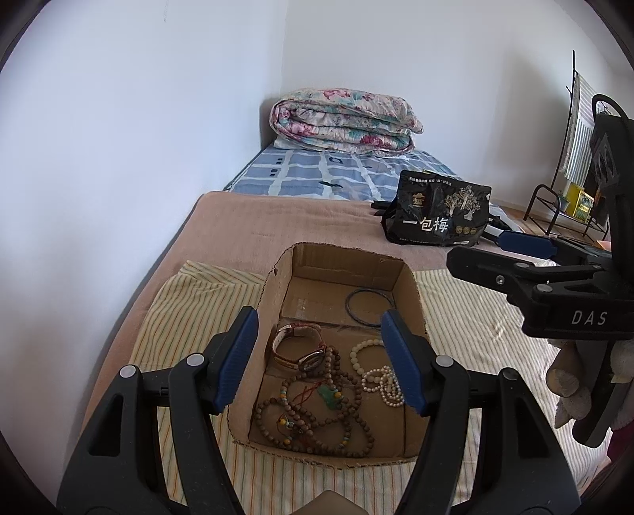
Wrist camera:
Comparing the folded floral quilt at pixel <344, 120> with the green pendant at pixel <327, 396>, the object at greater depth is the folded floral quilt.
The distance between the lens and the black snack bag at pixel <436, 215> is 0.450m.
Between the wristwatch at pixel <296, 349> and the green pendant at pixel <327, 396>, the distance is 0.068m.
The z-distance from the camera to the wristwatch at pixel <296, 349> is 0.263m.
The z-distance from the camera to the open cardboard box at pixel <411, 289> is 0.289m.
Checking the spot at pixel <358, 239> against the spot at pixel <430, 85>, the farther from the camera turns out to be the spot at pixel <430, 85>.
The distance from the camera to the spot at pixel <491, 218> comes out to 0.612m.
